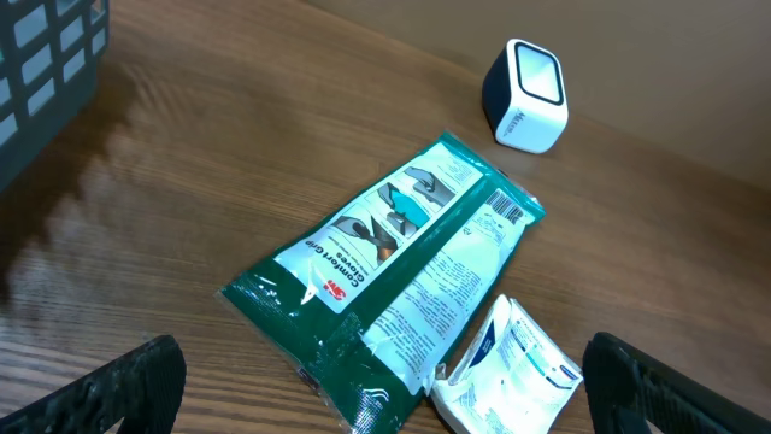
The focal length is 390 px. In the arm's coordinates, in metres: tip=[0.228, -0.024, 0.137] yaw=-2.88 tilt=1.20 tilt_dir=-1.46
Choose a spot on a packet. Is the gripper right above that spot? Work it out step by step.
Packet: at (363, 295)
Spot straight below the gripper: below the image
Error right in the image ~ 0.040 m
Error up in the image ~ 0.099 m
Image right, in the arm's axes = (cos(yaw), sin(yaw)) = (cos(-2.88), sin(-2.88)) = (-0.966, -0.259)
Image up, in the arm's axes = (-sin(yaw), cos(yaw)) = (0.259, -0.966)
Move = error right * image right + error up * image up = 0.040 * (-0.966, -0.259) + 0.099 * (0.259, -0.966) = (-0.013, -0.106) m
Target = tip + move = (0.228, -0.024) + (-0.013, -0.106) = (0.215, -0.130) m
Distance to move = sqrt((-0.013)**2 + (-0.106)**2) = 0.107 m
Lined up (within 0.02 m)? 0.107 >= 0.02, so no
